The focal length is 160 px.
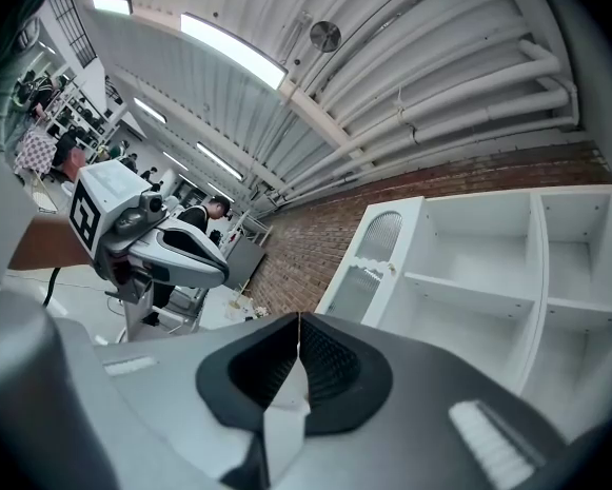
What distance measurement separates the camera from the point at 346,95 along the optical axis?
43.80 inches

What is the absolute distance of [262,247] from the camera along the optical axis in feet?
11.293

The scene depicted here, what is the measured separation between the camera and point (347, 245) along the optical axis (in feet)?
4.335

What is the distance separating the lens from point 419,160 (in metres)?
1.003

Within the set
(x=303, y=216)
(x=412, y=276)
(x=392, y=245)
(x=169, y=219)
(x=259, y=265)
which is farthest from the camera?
(x=259, y=265)

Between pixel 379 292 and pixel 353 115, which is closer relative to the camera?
pixel 379 292

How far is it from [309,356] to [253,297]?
2.464 m

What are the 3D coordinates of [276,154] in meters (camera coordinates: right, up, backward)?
(-0.521, 1.609, -2.570)

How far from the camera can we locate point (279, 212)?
4.025 m

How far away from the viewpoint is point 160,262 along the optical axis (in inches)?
5.06

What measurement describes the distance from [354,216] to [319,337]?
4.831 ft

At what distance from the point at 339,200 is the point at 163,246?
1888 mm

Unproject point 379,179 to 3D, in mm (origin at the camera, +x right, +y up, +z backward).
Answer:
(731, 638, -1428)

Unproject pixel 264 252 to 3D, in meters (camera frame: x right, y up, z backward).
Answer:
(-0.766, -0.140, -2.930)

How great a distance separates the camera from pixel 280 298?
5.594 ft

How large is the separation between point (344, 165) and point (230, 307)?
76.28 inches

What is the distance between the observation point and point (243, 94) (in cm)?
154.3

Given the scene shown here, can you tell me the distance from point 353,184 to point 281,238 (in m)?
1.540

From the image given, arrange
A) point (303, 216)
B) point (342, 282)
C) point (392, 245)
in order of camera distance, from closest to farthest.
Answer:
point (392, 245) < point (342, 282) < point (303, 216)

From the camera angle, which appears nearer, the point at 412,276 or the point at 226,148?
the point at 412,276

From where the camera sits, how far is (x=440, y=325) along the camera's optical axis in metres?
0.481

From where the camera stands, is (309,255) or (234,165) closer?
(309,255)

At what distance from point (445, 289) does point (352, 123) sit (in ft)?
5.474
